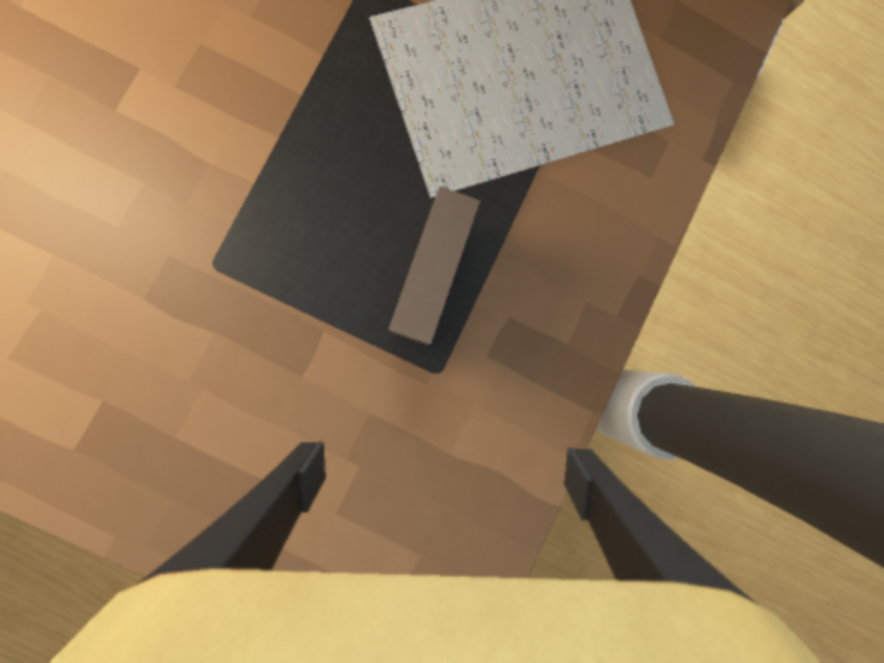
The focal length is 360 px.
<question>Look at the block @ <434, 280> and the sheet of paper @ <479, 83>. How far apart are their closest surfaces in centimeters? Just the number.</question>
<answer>2.1</answer>
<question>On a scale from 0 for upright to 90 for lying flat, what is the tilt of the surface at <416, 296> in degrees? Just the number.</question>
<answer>90</answer>
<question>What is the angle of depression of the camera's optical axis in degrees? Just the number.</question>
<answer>85</answer>
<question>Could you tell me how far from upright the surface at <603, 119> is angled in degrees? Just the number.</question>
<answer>90</answer>
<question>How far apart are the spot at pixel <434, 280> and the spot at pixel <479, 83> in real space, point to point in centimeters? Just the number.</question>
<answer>25.3</answer>
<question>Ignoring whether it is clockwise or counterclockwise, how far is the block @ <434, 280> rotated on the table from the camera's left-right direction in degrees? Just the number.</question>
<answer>71</answer>
